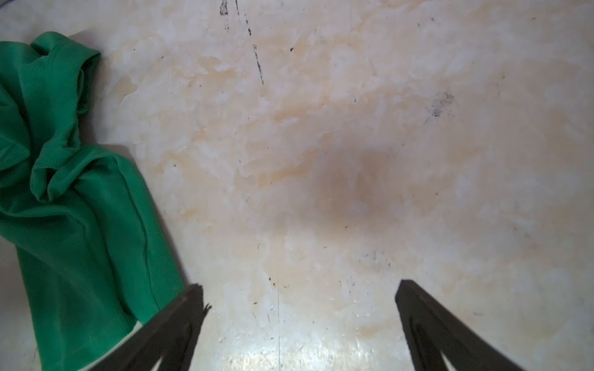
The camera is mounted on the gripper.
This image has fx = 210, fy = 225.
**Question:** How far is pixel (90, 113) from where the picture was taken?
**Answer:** 9.8 in.

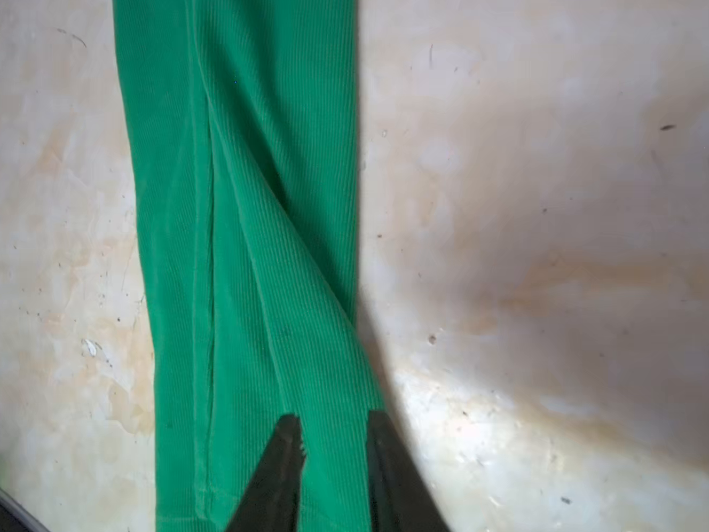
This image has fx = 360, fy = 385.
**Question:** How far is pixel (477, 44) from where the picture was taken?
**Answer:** 5.1 in.

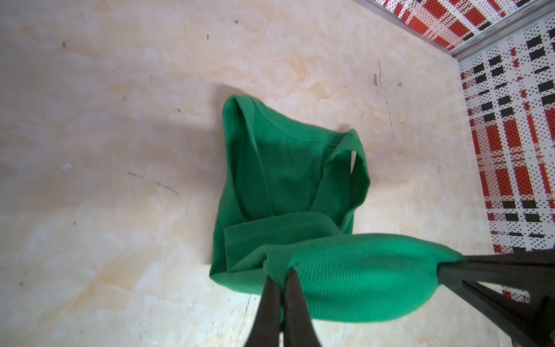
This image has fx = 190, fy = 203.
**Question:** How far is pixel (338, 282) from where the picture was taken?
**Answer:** 3.9 in.

